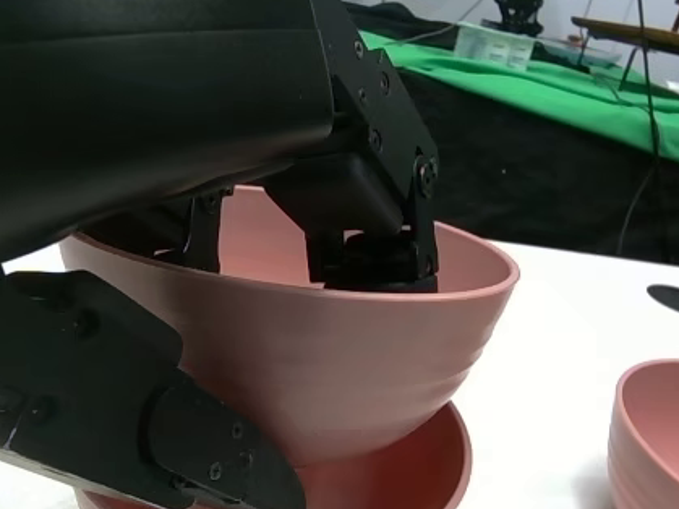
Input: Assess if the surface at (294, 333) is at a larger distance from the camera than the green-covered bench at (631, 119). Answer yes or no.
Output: No.
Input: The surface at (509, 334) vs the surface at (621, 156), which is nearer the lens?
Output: The surface at (509, 334), I think.
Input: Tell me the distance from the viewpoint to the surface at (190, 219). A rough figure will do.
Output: It's roughly 13cm from the lens.
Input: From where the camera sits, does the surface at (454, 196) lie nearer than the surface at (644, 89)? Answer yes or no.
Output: Yes.
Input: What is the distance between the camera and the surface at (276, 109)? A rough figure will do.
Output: About 8cm.
